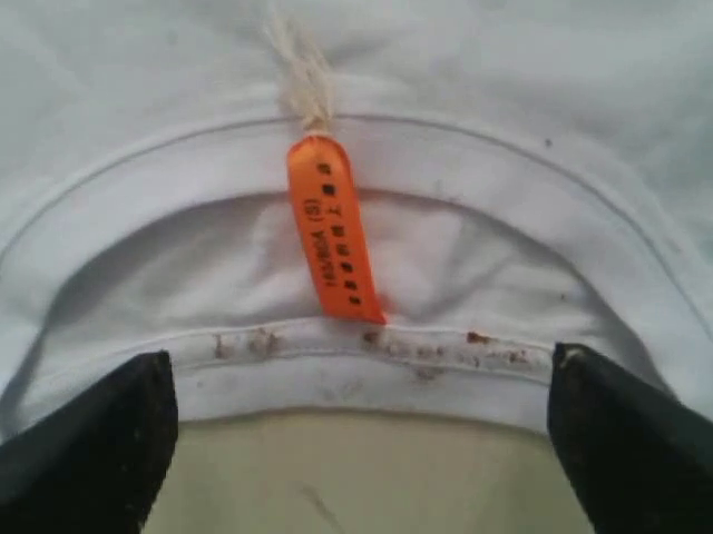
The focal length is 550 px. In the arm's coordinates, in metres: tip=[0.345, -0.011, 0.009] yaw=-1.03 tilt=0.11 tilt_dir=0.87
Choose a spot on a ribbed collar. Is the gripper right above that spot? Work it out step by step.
Ribbed collar: at (368, 361)
Where the gripper would land: (363, 348)
Error right in the picture: about 0.001 m
Error up in the picture: about -0.004 m
Picture right, in the arm's axes = (cos(yaw), sin(yaw)) = (cos(-1.03), sin(-1.03)) = (0.515, -0.857)
Picture up, in the arm's axes = (-sin(yaw), cos(yaw)) = (0.857, 0.515)
Move = error right * picture right + error up * picture up = 0.001 * (0.515, -0.857) + (-0.004) * (0.857, 0.515) = (-0.003, -0.003) m
Goal = tip + move = (0.345, -0.011) + (-0.003, -0.003) = (0.342, -0.014) m
Distance to move = sqrt((-0.003)^2 + (-0.003)^2) = 0.004 m
Lined up (within 0.02 m)? 0.004 < 0.02, so yes
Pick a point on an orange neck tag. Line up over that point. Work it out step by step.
Orange neck tag: at (331, 230)
Where the gripper would land: (363, 348)
Error right in the picture: about -0.007 m
Error up in the picture: about 0.033 m
Picture right, in the arm's axes = (cos(yaw), sin(yaw)) = (cos(-1.03), sin(-1.03)) = (0.515, -0.857)
Picture up, in the arm's axes = (-sin(yaw), cos(yaw)) = (0.857, 0.515)
Move = error right * picture right + error up * picture up = -0.007 * (0.515, -0.857) + 0.033 * (0.857, 0.515) = (0.025, 0.023) m
Goal = tip + move = (0.345, -0.011) + (0.025, 0.023) = (0.370, 0.012) m
Distance to move = sqrt(0.025^2 + 0.023^2) = 0.034 m
Lined up already (within 0.02 m)? 0.034 >= 0.02, so no
